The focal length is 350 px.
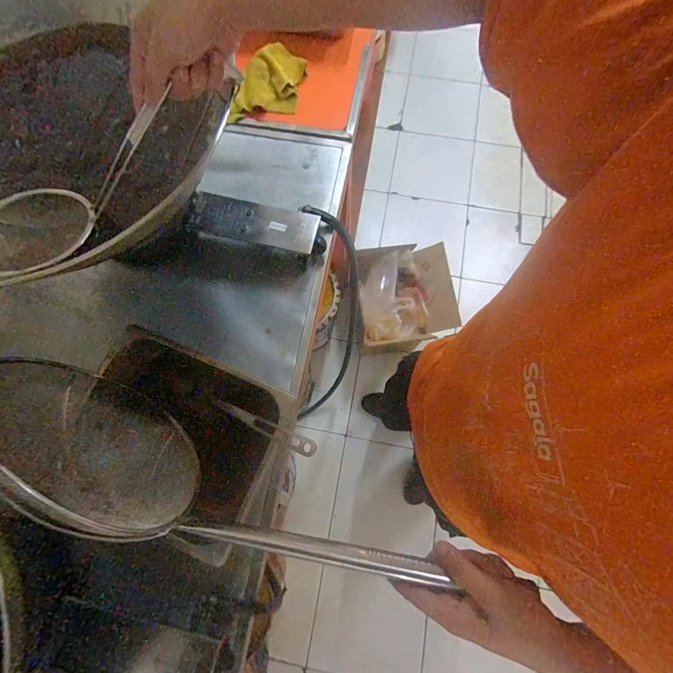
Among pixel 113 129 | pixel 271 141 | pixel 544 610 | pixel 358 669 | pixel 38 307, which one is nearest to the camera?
pixel 544 610

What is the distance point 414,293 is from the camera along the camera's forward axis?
1.371 metres

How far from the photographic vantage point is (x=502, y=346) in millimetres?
464

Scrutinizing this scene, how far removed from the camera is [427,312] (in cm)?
136.6

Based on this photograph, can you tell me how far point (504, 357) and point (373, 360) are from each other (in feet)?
3.479

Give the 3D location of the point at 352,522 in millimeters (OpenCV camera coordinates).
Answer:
(63, 714, 1328)

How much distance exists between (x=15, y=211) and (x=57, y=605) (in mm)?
568

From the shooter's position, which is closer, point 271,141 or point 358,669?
point 271,141

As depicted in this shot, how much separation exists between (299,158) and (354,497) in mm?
1211

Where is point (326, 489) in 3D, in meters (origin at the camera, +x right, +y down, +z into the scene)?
(-0.041, 0.617, 1.394)

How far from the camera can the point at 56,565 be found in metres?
0.547

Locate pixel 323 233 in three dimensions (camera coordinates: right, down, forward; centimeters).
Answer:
(-2.9, -22.2, 74.2)

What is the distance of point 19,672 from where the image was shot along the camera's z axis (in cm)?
44.3

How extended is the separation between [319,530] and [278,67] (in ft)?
4.844

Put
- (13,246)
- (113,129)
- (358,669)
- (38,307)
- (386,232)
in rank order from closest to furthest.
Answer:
(13,246)
(38,307)
(113,129)
(358,669)
(386,232)

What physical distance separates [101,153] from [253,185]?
0.929ft

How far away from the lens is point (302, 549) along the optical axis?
357 millimetres

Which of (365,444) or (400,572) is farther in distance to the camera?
(365,444)

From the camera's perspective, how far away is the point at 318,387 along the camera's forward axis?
4.770ft

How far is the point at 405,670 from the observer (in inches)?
50.62

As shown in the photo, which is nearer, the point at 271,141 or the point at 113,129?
the point at 113,129

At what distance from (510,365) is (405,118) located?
200.6cm

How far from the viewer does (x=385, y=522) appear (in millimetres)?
1335
